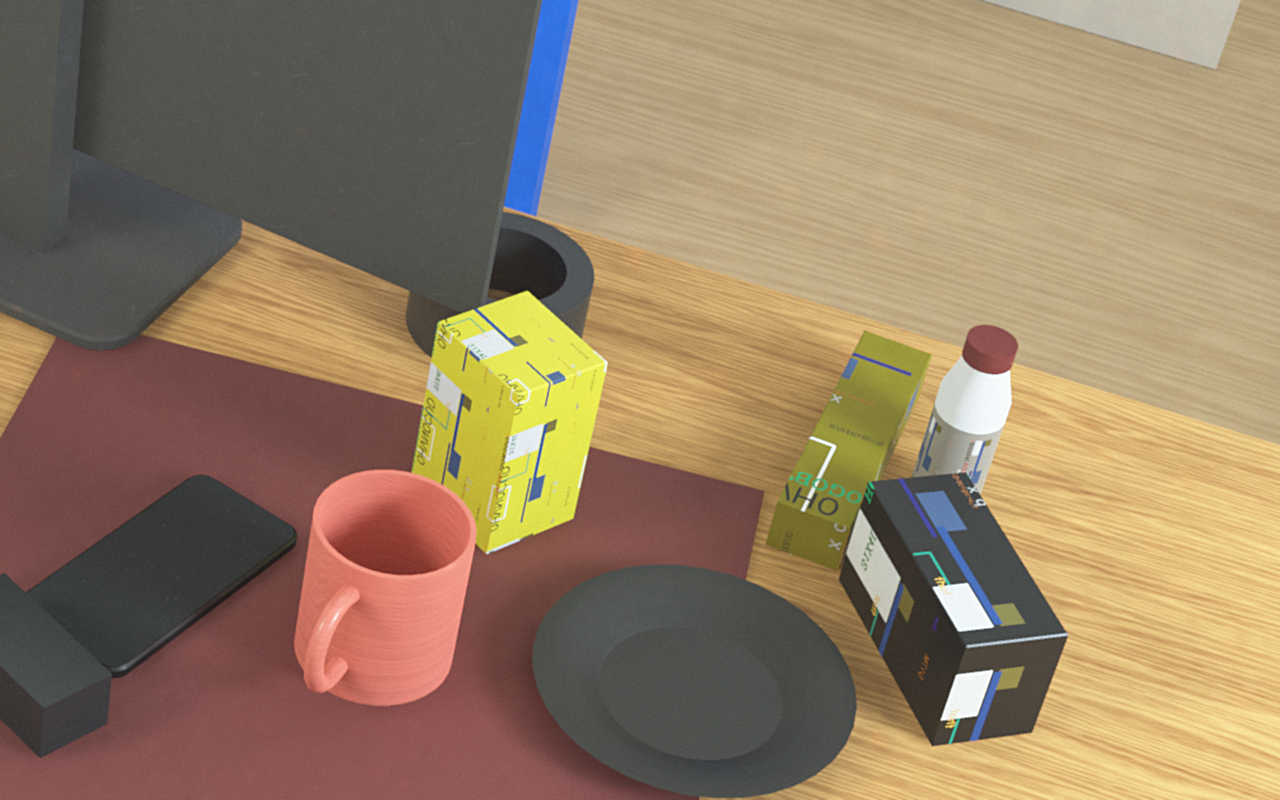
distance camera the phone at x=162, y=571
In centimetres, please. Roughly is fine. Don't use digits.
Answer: One hundred fifty-eight centimetres.
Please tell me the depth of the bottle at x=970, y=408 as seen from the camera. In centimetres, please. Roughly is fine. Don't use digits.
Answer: One hundred sixty-nine centimetres.
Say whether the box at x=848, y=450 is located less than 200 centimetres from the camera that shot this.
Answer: Yes.
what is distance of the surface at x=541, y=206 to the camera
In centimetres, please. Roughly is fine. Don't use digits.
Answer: Three hundred thirty-two centimetres.
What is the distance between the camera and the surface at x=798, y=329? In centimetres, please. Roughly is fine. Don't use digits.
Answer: One hundred eighty-seven centimetres.
